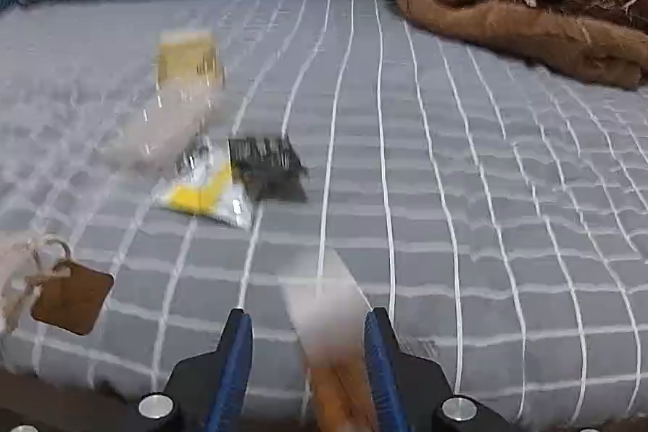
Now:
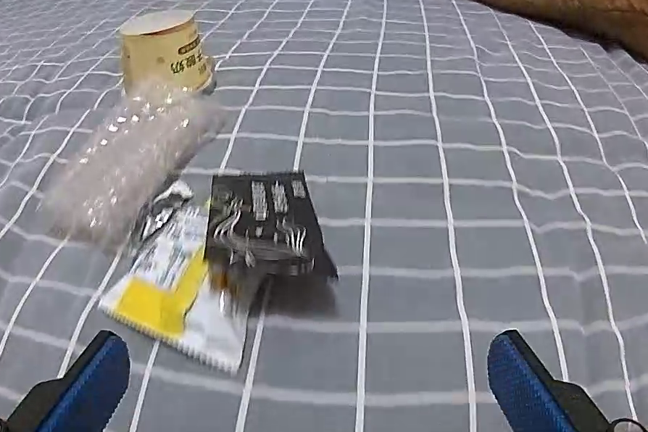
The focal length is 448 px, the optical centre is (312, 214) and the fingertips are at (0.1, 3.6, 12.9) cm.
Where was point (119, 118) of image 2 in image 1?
[158, 102]
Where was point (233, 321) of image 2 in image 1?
[246, 203]
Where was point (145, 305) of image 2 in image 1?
[188, 198]
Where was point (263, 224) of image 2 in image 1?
[265, 157]
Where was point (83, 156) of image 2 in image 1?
[135, 123]
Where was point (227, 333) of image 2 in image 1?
[244, 207]
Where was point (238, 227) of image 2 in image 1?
[249, 157]
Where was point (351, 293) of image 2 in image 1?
[317, 196]
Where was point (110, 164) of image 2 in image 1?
[158, 125]
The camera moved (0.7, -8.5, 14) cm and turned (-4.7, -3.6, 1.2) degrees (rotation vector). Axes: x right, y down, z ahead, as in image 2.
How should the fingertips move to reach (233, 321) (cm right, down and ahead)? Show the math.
In image 1: (246, 203)
Lens distortion: small
Without the rotation = (246, 203) rotated by (4.7, 3.6, -1.2) degrees = (274, 167)
Parallax in y = 167 − 321 = -154 px
Pixels from centre = 167 − 214 = -47 px
Depth = (focal length × move down − pixels from centre × move ahead) ÷ parallax = (448 × (-8.5) − (-47) × 14) ÷ (-154) = (-3808 − (-658)) ÷ (-154) = -3150 ÷ (-154) = 20.5 cm
Right of the camera ≈ -3.8 cm
Down from the camera ≈ 5.1 cm
From the fingertips = (right, down, depth) − fingertips = (-3.8, 5.1, 20.5) − (0.1, 3.6, 12.9) = (-3.9, 1.5, 7.6) cm
Would the fingertips close on that exact spot? no
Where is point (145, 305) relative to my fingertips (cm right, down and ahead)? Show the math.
In image 1: (188, 198)
Lens distortion: small
Without the rotation = (188, 198) rotated by (4.7, 3.6, -1.2) degrees = (217, 164)
Parallax in y = 164 − 305 = -141 px
Pixels from centre = 164 − 214 = -50 px
Depth = (focal length × move down − pixels from centre × move ahead) ÷ parallax = (448 × (-8.5) − (-50) × 14) ÷ (-141) = (-3808 − (-700)) ÷ (-141) = -3108 ÷ (-141) = 22.0 cm
Right of the camera ≈ -8.8 cm
Down from the camera ≈ 4.8 cm
From the fingertips = (right, down, depth) − fingertips = (-8.8, 4.8, 22.0) − (0.1, 3.6, 12.9) = (-8.9, 1.2, 9.1) cm
Would the fingertips close on that exact spot? no
